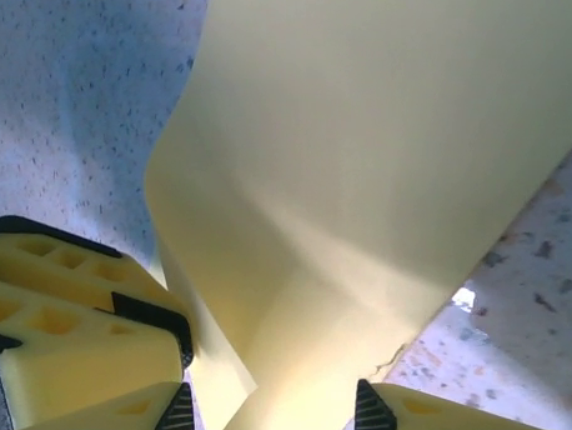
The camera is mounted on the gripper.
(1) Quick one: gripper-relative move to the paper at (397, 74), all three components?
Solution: 2 cm right, 6 cm up and 3 cm forward
